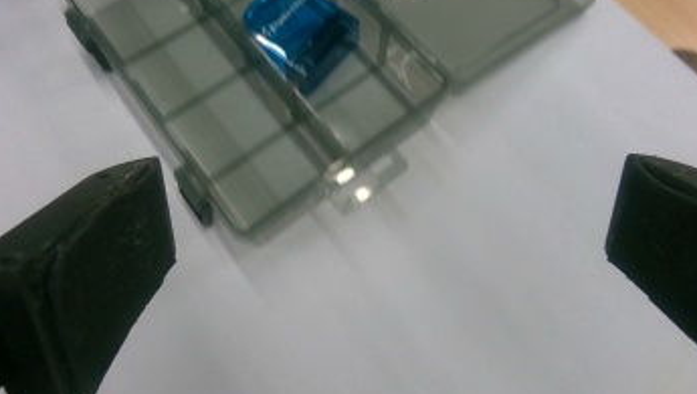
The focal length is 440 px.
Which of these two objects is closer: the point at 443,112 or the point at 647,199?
the point at 647,199

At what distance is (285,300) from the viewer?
0.23 m

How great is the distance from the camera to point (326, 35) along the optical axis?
0.819 ft

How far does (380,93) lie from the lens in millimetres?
263

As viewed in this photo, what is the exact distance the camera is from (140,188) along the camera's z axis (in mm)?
73

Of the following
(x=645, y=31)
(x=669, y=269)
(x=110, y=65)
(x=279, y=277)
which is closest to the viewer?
(x=669, y=269)

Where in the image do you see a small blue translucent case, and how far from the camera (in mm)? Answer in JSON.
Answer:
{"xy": [297, 29], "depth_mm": 247}

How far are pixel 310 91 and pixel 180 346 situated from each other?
0.15m

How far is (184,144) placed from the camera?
252mm

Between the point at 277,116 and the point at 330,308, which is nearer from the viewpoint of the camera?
the point at 330,308

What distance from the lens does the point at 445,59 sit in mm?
273

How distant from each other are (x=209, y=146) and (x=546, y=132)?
7.87 inches

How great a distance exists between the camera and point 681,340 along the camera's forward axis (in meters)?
0.22

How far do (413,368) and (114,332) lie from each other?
17.6cm

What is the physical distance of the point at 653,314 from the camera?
22.5 cm

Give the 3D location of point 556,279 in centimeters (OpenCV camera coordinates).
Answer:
(11.0, 4.4, 23.1)

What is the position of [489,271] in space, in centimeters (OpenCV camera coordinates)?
(7.5, 4.0, 23.4)

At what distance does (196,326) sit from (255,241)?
51mm
